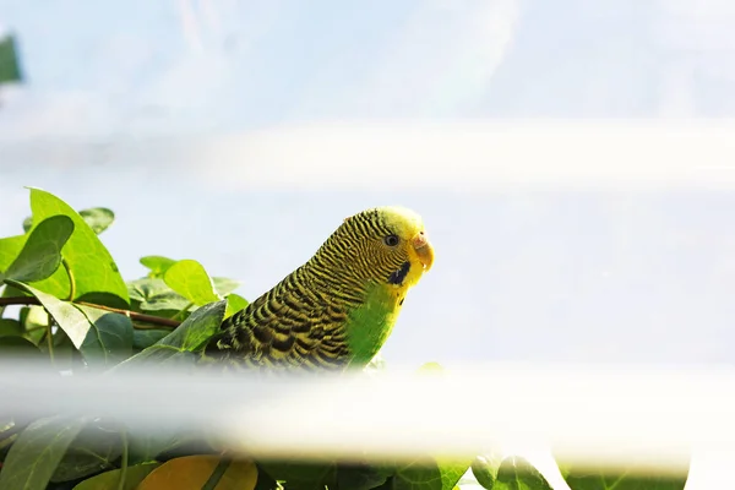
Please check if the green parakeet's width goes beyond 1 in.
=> Yes
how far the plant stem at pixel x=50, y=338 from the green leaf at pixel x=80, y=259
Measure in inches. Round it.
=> 1 in
